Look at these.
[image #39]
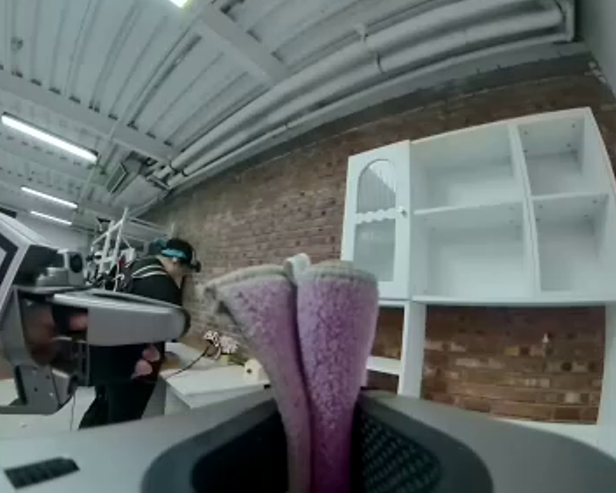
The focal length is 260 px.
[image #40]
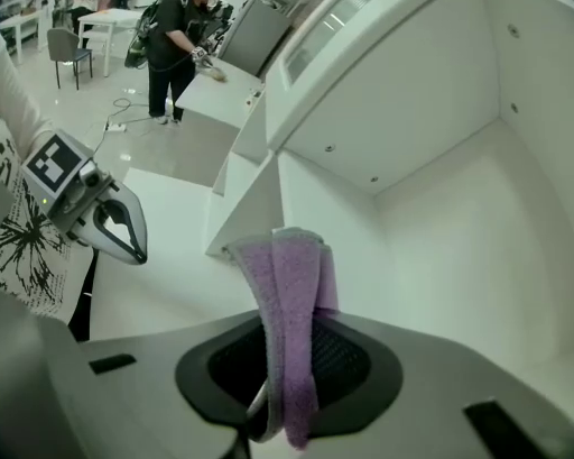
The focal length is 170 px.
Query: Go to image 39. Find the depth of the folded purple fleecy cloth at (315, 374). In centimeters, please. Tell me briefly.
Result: Close to 9 cm.
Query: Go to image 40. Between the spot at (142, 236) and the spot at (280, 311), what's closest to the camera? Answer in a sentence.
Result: Pretty sure it's the spot at (280, 311).
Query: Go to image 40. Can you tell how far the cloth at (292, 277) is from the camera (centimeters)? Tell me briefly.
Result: 10 cm, roughly.
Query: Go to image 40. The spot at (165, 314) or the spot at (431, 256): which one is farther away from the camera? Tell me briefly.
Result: Probably the spot at (165, 314).
